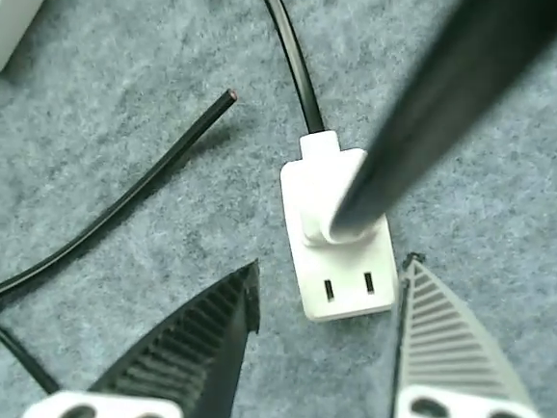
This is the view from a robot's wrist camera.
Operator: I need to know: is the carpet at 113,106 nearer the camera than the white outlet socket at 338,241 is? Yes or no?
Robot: No.
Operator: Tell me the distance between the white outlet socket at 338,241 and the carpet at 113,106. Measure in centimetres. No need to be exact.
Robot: 9 cm.
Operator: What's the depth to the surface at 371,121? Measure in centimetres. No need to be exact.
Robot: 14 cm.
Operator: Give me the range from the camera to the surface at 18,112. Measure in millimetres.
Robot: 153 mm.
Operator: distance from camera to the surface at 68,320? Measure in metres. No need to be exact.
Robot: 0.16 m.
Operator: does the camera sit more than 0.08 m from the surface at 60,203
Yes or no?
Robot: Yes.
